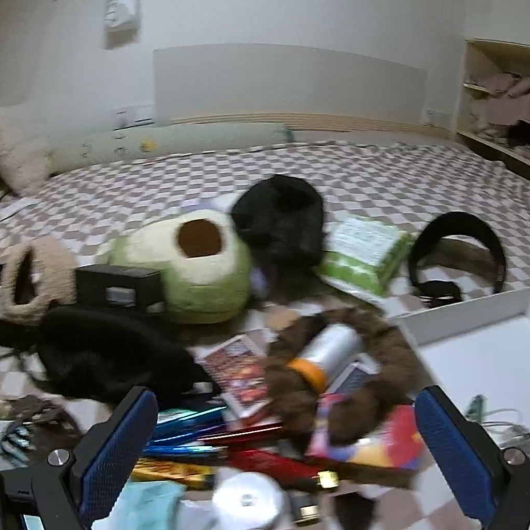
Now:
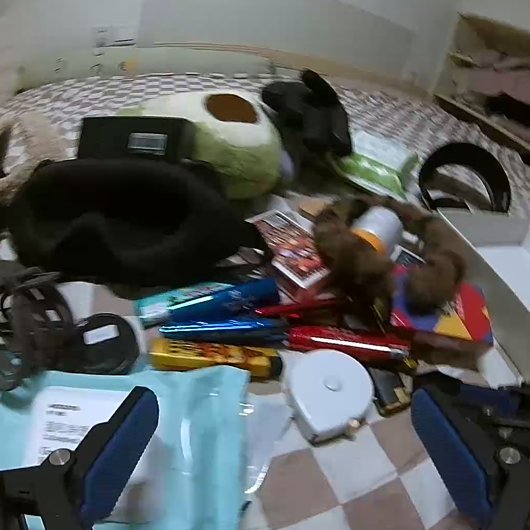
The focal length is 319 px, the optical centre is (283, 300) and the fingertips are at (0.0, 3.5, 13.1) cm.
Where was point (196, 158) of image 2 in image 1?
[165, 299]
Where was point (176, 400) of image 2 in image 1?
[129, 501]
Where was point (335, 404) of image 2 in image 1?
[245, 515]
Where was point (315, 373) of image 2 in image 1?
[235, 491]
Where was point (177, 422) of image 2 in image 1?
[127, 514]
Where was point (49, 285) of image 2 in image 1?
[59, 413]
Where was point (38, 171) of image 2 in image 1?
[49, 311]
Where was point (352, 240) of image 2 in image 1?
[286, 376]
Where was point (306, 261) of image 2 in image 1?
[252, 391]
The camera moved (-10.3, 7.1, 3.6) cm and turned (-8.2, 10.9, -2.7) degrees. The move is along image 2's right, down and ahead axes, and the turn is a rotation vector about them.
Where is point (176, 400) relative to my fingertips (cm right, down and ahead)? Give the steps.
Same point in image 1: (129, 501)
Lens distortion: too large to triangulate
Depth ~ 13.8 cm
Right of the camera ~ -5.0 cm
Down from the camera ~ 4.7 cm
Offset = (right, down, depth) - fingertips = (-5.0, 4.7, 13.8) - (0.0, 3.5, 13.1) = (-5.0, 1.2, 0.7) cm
Between the fingers? maybe
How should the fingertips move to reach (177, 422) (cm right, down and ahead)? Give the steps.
Same point in image 1: (127, 514)
Lens distortion: too large to triangulate
Depth ~ 13.0 cm
Right of the camera ~ -4.8 cm
Down from the camera ~ 5.5 cm
Offset = (right, down, depth) - fingertips = (-4.8, 5.5, 13.0) - (0.0, 3.5, 13.1) = (-4.8, 2.0, -0.1) cm
Between the fingers? no
